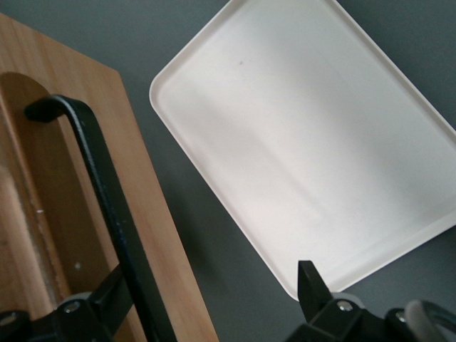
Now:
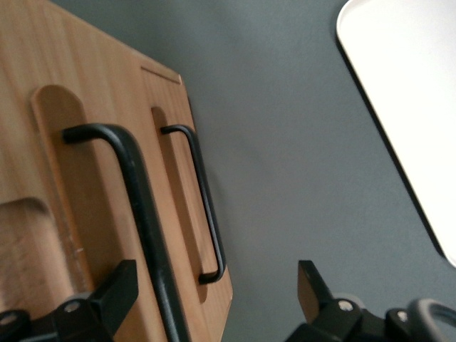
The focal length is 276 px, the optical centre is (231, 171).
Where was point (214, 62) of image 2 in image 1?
hidden
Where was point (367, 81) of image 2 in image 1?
[186, 139]
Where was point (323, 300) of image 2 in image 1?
on the gripper
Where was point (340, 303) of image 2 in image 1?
on the gripper
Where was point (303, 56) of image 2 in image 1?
hidden
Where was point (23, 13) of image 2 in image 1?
out of view
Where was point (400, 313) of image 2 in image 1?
on the gripper
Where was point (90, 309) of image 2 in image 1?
on the gripper
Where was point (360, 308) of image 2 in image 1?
on the gripper
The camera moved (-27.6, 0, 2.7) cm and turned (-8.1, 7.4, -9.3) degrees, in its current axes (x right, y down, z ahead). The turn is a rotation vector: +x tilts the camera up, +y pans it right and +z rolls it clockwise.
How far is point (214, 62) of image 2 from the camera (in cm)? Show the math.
Match in image 1: hidden, so can't triangulate
Estimated depth ≈ 37.5 cm
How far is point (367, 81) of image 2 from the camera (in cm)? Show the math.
Match in image 1: (186, 139)
Lens distortion: small
With the camera's turn undone = (186, 139) rotated by (8.1, -7.4, 9.3) degrees = (156, 87)
Parallax in x = 156 − 367 = -211 px
Pixels from centre = 156 − 231 = -75 px
Depth = (focal length × move right − pixels from centre × move ahead) ÷ parallax = (276 × (-27.6) − (-75) × 2.7) ÷ (-211) = (-7617.6 − (-202.5)) ÷ (-211) = -7415.1 ÷ (-211) = 35.1 cm
